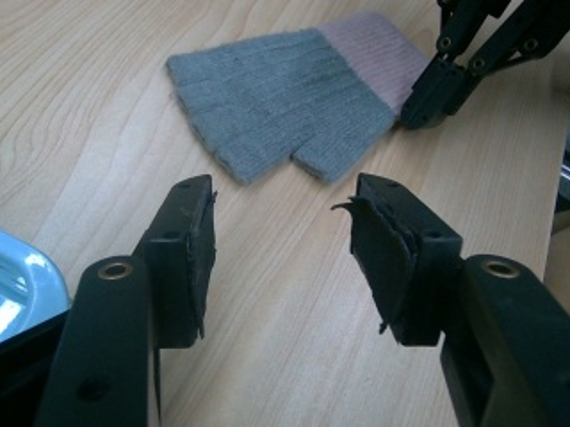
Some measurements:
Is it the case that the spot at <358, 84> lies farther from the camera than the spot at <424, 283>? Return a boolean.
true

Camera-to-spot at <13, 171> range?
approx. 177 millimetres

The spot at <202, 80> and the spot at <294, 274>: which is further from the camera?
the spot at <202, 80>

